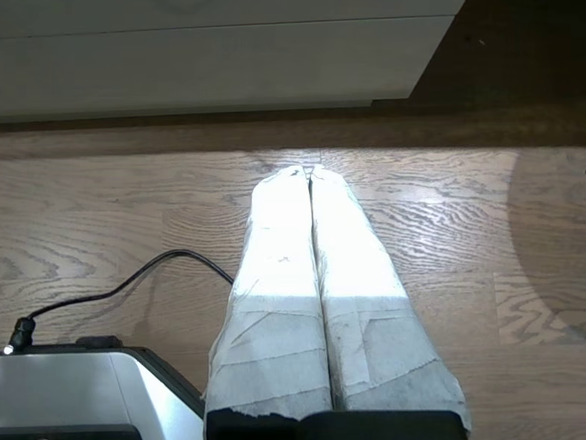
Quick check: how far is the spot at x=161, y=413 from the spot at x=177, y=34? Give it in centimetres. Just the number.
48.4
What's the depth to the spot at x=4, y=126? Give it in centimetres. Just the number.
92.2
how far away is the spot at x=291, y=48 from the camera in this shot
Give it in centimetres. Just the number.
64.8
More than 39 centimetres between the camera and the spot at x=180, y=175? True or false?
True
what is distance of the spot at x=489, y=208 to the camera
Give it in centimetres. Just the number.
89.8
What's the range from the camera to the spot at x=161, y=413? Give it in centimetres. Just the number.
59.8
